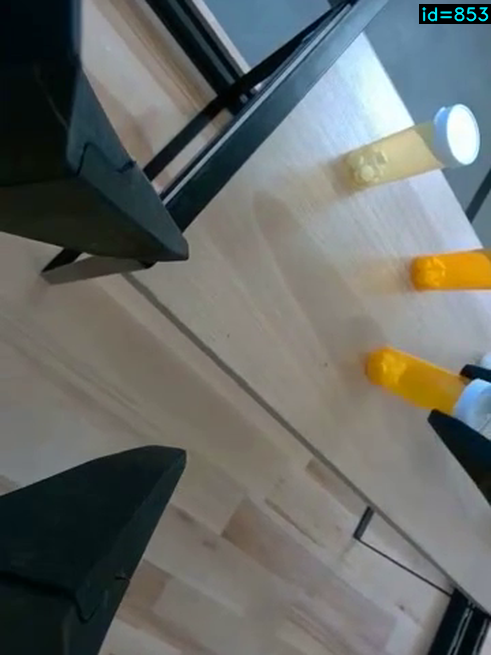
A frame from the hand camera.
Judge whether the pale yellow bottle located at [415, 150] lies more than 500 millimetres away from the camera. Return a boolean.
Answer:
False
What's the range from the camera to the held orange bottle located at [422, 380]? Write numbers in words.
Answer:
Two hundred twenty-five millimetres
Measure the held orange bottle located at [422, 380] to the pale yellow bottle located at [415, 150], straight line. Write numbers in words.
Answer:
One hundred eleven millimetres
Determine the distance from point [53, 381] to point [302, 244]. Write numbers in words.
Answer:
One hundred ninety millimetres
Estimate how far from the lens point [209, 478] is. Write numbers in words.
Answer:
Three hundred sixty-six millimetres
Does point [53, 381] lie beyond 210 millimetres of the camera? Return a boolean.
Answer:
True
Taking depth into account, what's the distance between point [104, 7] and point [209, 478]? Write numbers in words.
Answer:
Three hundred sixty millimetres
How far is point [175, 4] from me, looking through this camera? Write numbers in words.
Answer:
Three hundred nineteen millimetres
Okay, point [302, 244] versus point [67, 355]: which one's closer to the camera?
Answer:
Point [302, 244]
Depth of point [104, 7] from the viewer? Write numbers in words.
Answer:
Three hundred one millimetres
